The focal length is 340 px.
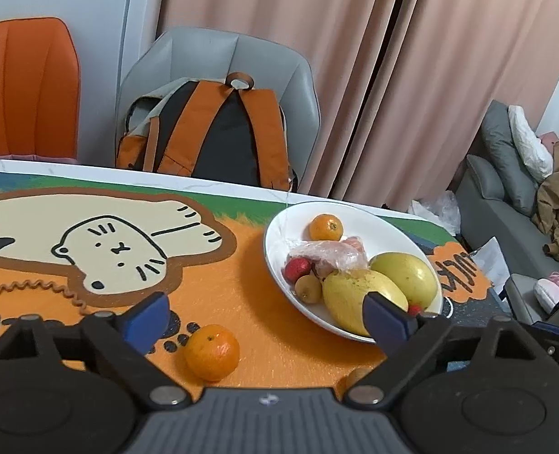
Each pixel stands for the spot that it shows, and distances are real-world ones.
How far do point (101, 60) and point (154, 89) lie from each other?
0.993 feet

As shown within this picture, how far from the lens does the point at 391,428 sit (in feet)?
0.167

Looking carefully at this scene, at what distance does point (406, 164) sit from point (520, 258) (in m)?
0.834

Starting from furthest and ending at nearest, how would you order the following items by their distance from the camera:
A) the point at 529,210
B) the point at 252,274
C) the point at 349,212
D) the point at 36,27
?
the point at 529,210 > the point at 36,27 > the point at 349,212 > the point at 252,274

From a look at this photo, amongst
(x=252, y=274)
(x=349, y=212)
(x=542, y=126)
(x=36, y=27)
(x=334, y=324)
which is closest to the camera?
(x=334, y=324)

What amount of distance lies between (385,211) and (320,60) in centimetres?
109.6

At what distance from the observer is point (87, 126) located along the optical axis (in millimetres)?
878

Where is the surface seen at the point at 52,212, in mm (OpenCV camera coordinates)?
(-260, -15, 325)

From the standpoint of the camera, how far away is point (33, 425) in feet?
0.136

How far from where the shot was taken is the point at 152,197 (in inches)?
15.64

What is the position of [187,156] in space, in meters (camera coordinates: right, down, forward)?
(-0.175, -0.133, 0.616)

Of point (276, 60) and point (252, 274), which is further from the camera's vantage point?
point (276, 60)

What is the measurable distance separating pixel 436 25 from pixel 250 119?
1239 mm

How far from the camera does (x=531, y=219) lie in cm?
160.7

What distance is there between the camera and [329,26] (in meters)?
1.258

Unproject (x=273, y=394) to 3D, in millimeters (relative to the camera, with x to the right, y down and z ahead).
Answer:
(-1, 33, 61)

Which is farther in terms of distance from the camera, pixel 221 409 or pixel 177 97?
pixel 177 97

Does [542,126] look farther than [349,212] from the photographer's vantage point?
Yes

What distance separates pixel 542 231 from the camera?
152.5 cm

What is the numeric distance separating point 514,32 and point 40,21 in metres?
2.193

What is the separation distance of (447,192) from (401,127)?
62.7 cm

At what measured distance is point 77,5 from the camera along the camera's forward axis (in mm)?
661

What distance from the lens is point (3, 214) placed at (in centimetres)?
29.4
